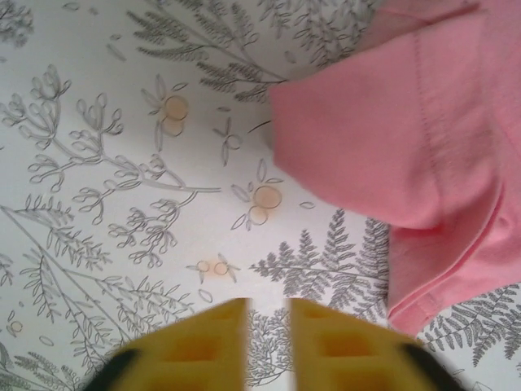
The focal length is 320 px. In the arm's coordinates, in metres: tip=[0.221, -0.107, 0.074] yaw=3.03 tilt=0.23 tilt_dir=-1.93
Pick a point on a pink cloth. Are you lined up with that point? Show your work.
Pink cloth: at (402, 134)
Going straight down, the gripper lands at: (260, 236)
Gap right in the image ≈ 0.058 m
Gap up in the image ≈ 0.049 m
Image right, in the arm's axes = (cos(yaw), sin(yaw)) = (cos(3.03), sin(3.03)) = (-0.994, 0.111)
Image up, in the arm's axes = (-sin(yaw), cos(yaw)) = (-0.111, -0.994)
Move = gap right × image right + gap up × image up = 0.058 × (-0.994, 0.111) + 0.049 × (-0.111, -0.994) = (-0.063, -0.042) m
Target = tip + move = (0.221, -0.107) + (-0.063, -0.042) = (0.158, -0.149) m
Length of the move = √((-0.063)² + (-0.042)²) = 0.076 m
Lined up (within 0.02 m)? 0.076 ≥ 0.02, so no
